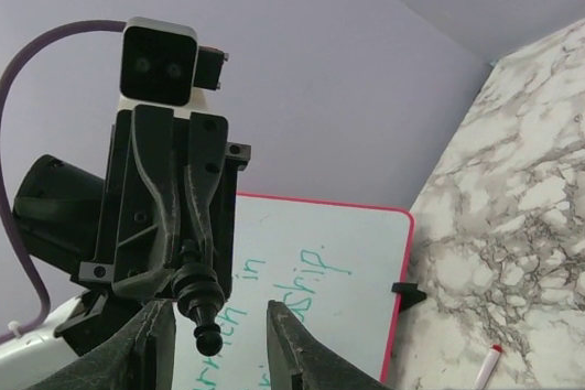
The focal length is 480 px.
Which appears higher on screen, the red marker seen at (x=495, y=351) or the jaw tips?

the jaw tips

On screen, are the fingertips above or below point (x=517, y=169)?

below

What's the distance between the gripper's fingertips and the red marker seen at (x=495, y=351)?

approx 15.0 inches

